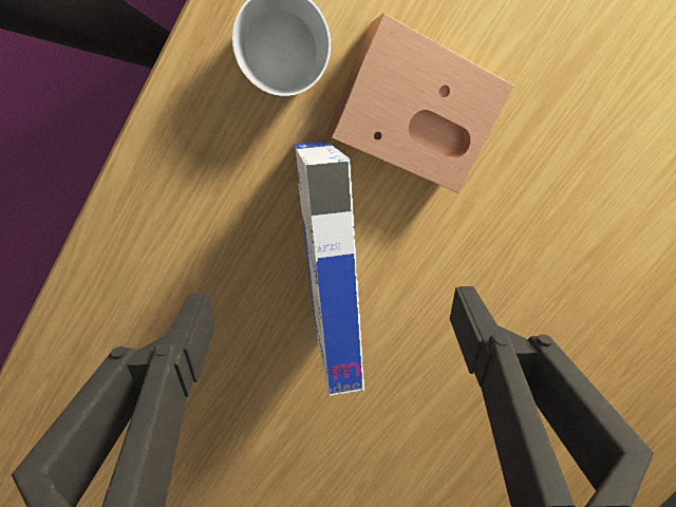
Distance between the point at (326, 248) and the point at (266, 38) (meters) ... 0.15 meters
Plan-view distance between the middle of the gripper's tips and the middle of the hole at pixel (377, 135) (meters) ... 0.08 meters
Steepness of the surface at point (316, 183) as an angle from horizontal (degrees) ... 0°
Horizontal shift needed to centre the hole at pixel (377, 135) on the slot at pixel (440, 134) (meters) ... 0.04 meters
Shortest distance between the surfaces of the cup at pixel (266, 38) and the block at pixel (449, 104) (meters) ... 0.02 meters
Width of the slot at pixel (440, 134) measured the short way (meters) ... 0.02 meters
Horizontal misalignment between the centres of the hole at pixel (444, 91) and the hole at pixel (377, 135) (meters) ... 0.05 meters
